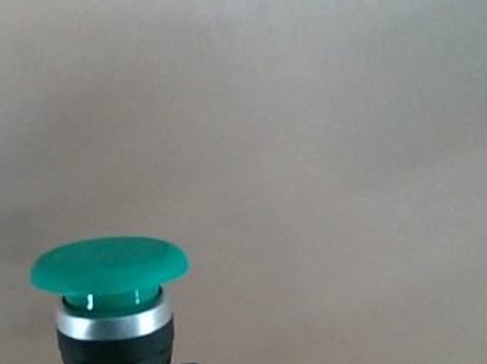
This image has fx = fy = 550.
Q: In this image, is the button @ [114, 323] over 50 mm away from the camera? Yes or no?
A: Yes
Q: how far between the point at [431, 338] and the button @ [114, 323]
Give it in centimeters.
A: 29.8 cm
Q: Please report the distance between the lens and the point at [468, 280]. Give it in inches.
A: 14.2 in
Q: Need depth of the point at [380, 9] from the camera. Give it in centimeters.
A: 30.1 cm
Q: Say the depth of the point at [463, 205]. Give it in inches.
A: 13.5 in
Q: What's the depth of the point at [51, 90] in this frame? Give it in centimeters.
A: 28.9 cm
